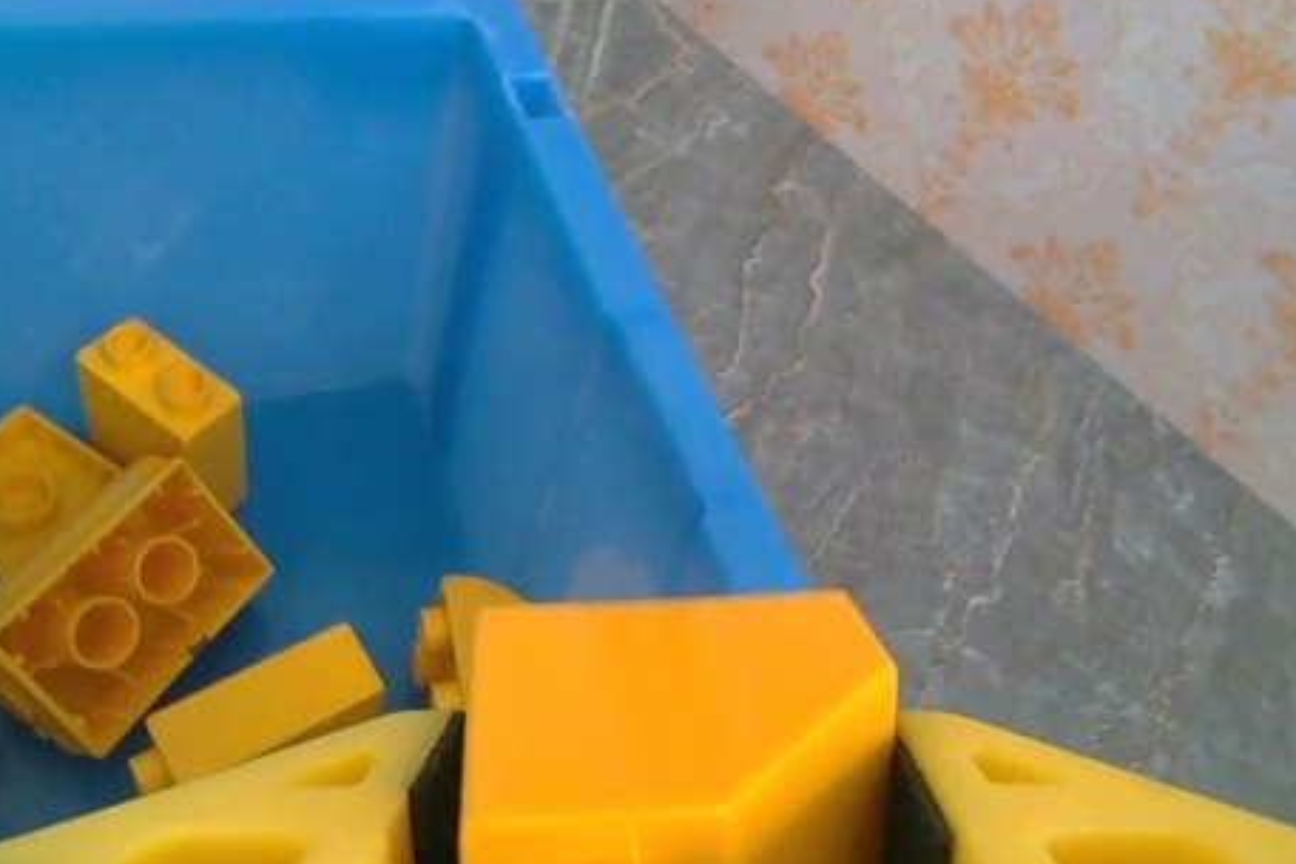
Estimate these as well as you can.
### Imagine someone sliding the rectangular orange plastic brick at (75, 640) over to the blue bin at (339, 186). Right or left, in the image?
Right.

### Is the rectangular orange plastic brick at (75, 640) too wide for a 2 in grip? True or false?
False.

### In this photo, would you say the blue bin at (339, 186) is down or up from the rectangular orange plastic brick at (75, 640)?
Up.

